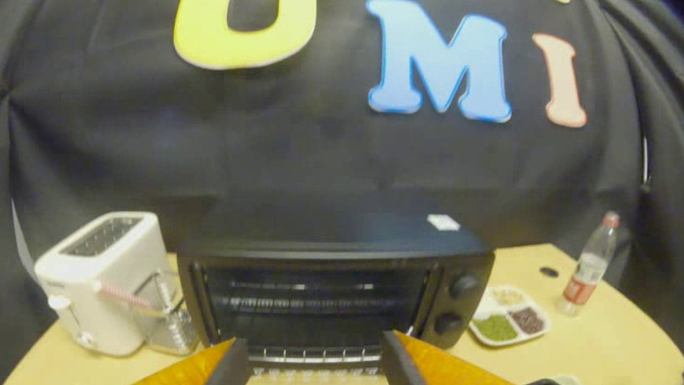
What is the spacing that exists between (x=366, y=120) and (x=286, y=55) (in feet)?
0.701

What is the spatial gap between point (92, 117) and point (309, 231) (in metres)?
0.591

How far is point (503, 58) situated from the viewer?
1.866ft

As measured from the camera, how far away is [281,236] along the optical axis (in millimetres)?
311

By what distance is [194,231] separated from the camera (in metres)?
0.310

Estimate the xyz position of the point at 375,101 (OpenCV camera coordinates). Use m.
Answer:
(0.070, -0.206, 0.565)

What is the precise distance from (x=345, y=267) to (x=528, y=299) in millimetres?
425

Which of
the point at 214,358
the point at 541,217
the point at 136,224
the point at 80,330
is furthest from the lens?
the point at 541,217

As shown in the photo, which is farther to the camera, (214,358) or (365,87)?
(365,87)

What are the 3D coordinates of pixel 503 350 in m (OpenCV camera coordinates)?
(0.259, 0.264, 0.345)

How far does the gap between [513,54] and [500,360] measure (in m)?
0.731

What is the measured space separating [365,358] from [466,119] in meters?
0.557

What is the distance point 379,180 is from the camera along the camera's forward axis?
0.610 metres

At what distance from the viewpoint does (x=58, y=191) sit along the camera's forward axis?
495 millimetres

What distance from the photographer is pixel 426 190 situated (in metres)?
0.628

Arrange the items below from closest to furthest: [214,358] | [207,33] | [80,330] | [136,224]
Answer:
[214,358], [80,330], [136,224], [207,33]

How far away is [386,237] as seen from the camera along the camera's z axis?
323mm

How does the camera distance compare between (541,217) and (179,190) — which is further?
(541,217)

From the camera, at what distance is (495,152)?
0.622 m

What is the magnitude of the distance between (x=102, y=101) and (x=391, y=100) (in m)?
0.627

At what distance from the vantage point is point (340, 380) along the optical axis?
303 millimetres

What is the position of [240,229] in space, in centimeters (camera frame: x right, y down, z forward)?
(-11.7, 4.7, 32.5)

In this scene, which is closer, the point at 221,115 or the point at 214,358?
the point at 214,358
